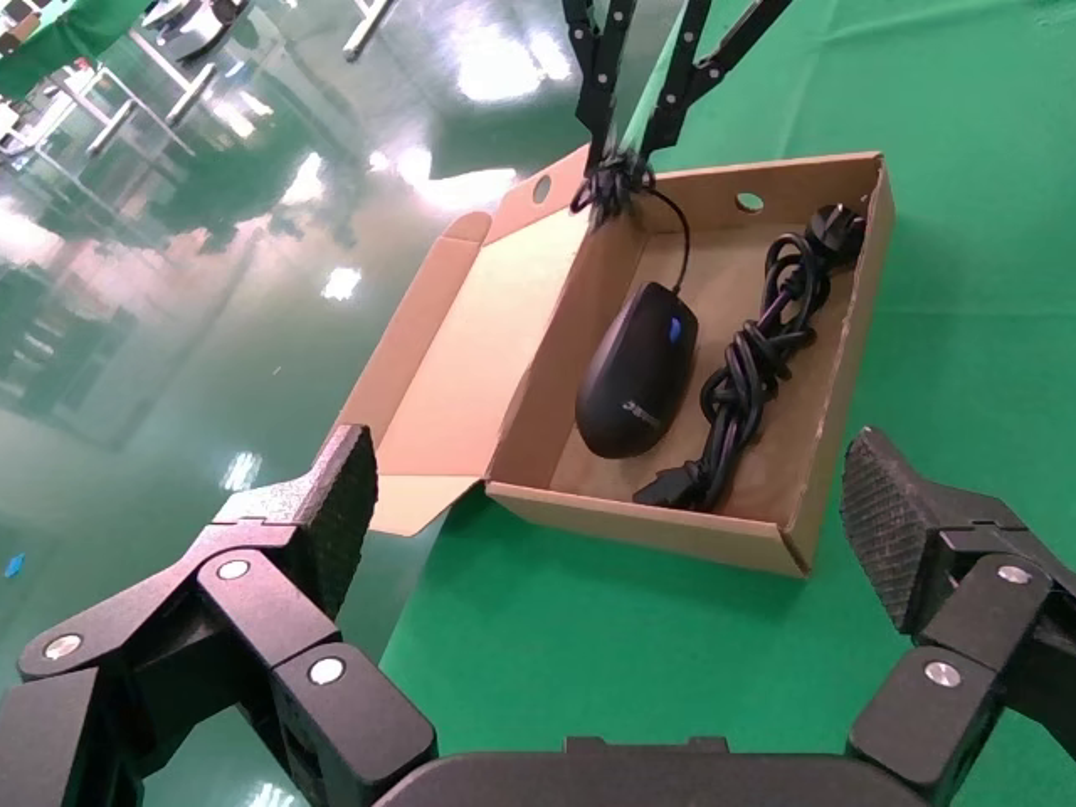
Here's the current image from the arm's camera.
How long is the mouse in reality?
11.6 centimeters.
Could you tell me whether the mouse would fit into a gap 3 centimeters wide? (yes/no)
No.
